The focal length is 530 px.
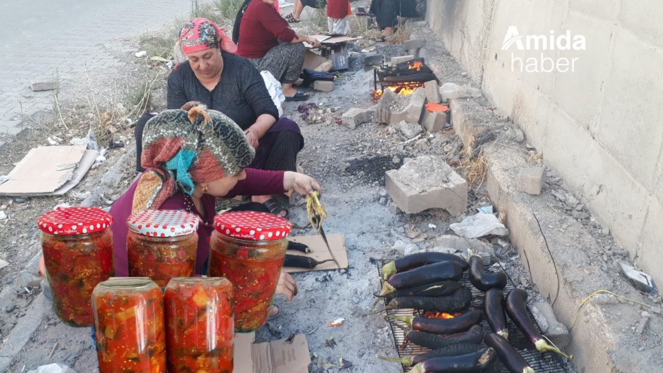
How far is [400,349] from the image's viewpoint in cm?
290

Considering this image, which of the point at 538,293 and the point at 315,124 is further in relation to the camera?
the point at 315,124

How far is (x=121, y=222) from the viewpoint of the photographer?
7.92 feet

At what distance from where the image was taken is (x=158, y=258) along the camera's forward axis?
1.65 meters

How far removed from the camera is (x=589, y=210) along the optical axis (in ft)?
11.6

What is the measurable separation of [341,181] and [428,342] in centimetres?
250

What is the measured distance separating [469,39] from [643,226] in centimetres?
434

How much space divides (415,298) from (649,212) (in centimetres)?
133

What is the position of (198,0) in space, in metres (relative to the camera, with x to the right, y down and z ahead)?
(-3.50, -4.90, 13.93)

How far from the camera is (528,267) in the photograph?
356 cm

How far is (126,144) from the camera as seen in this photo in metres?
5.87

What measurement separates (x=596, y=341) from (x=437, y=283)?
0.88m

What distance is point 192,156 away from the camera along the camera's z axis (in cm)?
232

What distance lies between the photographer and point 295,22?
11.6 metres

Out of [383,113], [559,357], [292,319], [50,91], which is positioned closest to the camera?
[559,357]

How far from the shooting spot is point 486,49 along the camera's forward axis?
591cm

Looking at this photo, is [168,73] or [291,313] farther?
[168,73]

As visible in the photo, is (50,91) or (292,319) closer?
(292,319)

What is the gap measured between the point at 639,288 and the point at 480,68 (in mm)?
3812

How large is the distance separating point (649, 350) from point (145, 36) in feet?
31.4

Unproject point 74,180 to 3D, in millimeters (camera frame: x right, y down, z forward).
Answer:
(-2456, -57, 5054)

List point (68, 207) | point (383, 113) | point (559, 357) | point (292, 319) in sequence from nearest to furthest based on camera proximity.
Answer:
point (68, 207)
point (559, 357)
point (292, 319)
point (383, 113)

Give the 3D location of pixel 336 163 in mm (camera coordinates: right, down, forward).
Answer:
(52, -241, 5473)
